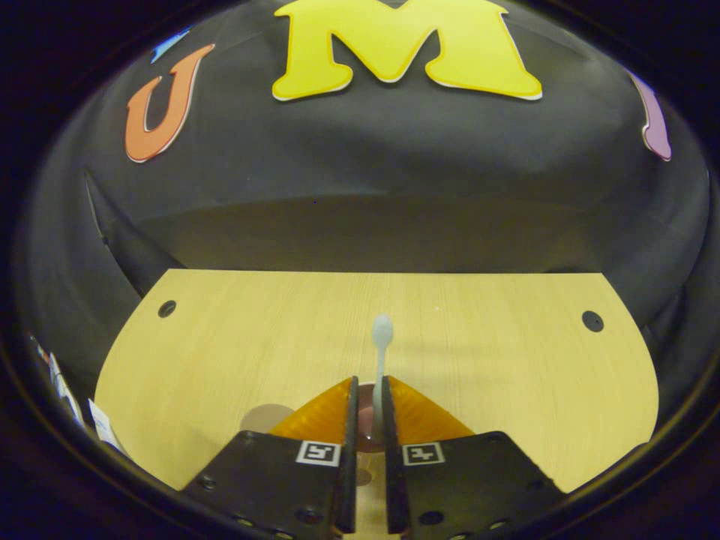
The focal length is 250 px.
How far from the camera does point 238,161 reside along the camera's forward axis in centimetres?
30.3

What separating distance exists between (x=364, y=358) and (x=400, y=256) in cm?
19.9

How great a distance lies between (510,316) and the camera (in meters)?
0.30

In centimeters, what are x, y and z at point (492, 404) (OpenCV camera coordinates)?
(14.2, 15.9, 19.9)

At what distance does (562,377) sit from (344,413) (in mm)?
286

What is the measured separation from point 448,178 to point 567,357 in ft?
1.02

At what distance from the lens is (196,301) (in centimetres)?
39.9

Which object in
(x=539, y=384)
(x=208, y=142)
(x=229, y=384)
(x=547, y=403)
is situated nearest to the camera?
(x=547, y=403)

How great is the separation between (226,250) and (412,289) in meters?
0.36

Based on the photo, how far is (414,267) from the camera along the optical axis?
414 mm

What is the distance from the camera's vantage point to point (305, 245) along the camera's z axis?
15.98 inches

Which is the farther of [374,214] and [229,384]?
[374,214]

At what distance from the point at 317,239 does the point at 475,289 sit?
26.6 cm

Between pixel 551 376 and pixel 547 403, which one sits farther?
pixel 551 376

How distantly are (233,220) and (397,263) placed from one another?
0.29 metres

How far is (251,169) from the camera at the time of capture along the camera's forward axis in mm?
312

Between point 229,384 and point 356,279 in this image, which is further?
point 356,279

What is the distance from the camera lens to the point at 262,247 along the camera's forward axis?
1.384ft

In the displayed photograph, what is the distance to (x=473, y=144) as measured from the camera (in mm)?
243

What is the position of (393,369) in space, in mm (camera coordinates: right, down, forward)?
(38, 126, 257)

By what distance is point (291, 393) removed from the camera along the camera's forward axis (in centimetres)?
24.0

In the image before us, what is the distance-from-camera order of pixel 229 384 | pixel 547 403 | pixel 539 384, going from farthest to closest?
pixel 229 384, pixel 539 384, pixel 547 403

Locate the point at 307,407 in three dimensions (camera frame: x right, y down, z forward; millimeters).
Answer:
(-26, 75, 101)
